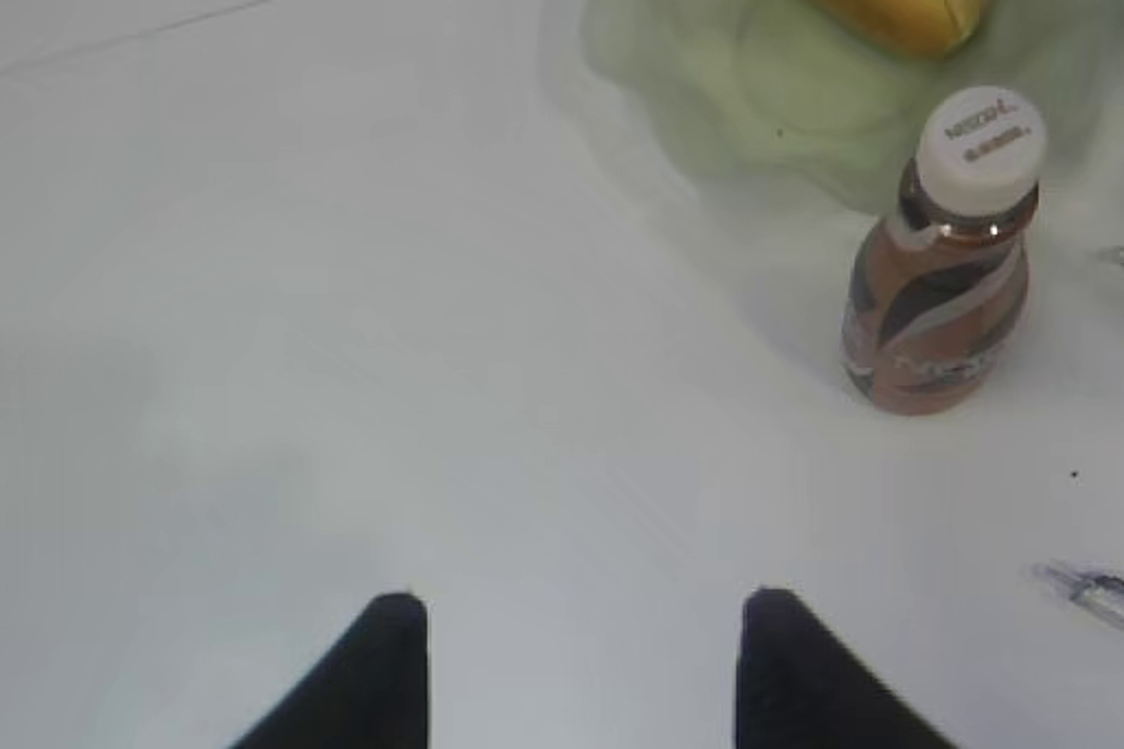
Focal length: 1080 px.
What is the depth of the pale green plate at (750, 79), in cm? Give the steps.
Physical span: about 22.6 cm
Edge pixels: (590, 53), (1118, 53)
Apparent span = 1118 - 590 = 528 px
Depth = focal length * physical span / apparent span = 1080 * 22.6 / 528 = 46.2 cm
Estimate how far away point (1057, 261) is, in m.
0.440
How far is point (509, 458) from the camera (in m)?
0.454
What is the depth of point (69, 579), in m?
0.475
